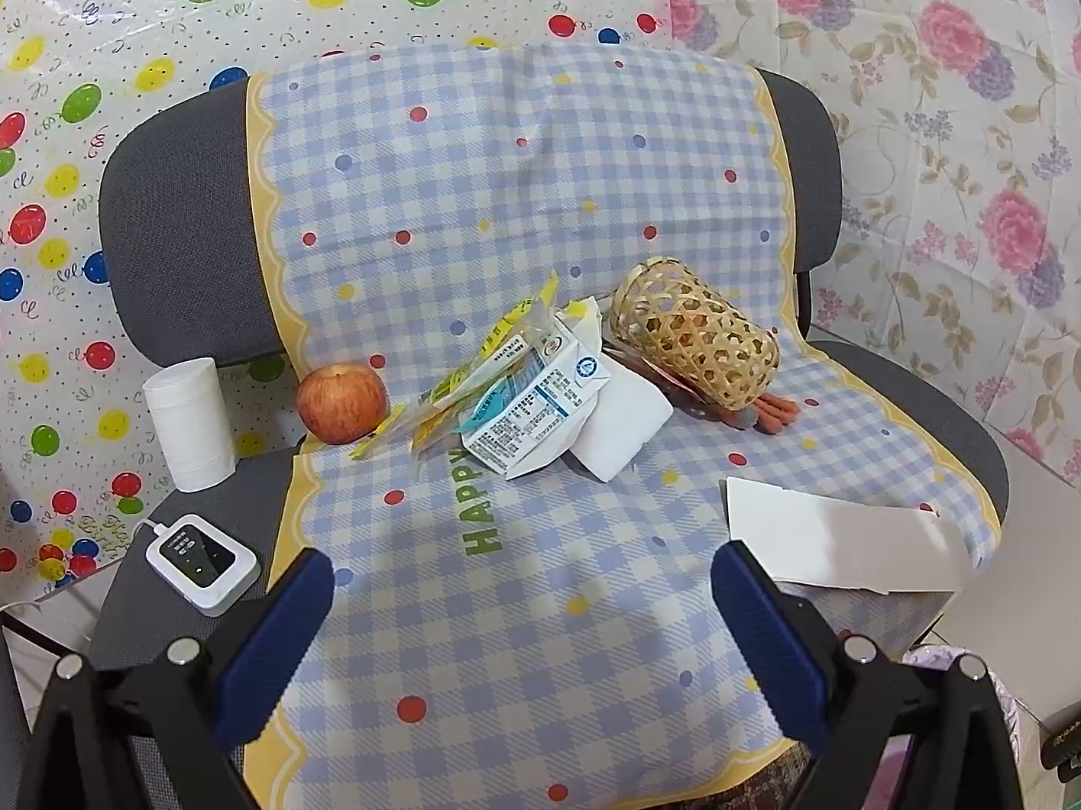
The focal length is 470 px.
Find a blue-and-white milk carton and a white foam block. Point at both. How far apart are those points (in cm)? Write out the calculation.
Blue-and-white milk carton: at (535, 408), depth ~ 31.7 cm
White foam block: at (619, 427), depth ~ 30.8 cm
Gap across the image ~ 5.7 cm
Depth gap = 31.7 - 30.8 = 0.9 cm
Straight-line distance = sqrt(gap across the image**2 + depth gap**2) = sqrt(5.7**2 + 0.9**2) = 5.8 cm
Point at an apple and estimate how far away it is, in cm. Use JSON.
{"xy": [340, 405], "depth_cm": 38.2}
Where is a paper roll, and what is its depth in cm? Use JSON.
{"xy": [189, 424], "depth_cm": 33.2}
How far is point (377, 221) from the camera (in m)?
0.369
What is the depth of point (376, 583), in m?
0.276
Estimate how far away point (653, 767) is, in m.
0.182
